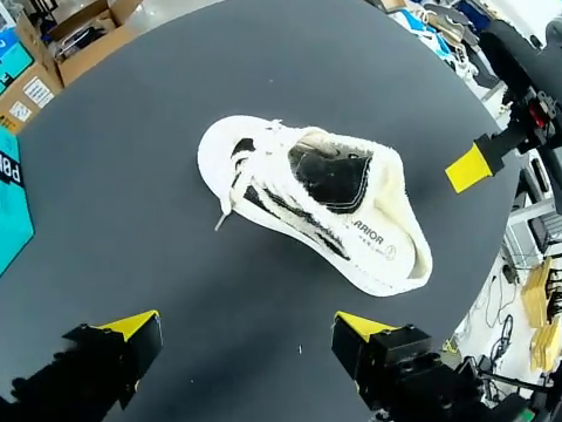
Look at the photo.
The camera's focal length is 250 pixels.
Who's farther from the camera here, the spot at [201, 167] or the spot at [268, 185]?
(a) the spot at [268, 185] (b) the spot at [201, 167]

b

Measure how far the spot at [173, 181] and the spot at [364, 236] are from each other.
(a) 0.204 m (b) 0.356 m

a

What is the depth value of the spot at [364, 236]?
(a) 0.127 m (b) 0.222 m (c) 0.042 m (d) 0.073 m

b

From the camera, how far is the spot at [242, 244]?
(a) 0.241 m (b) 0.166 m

a

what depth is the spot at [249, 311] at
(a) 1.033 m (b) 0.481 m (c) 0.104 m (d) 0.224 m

d

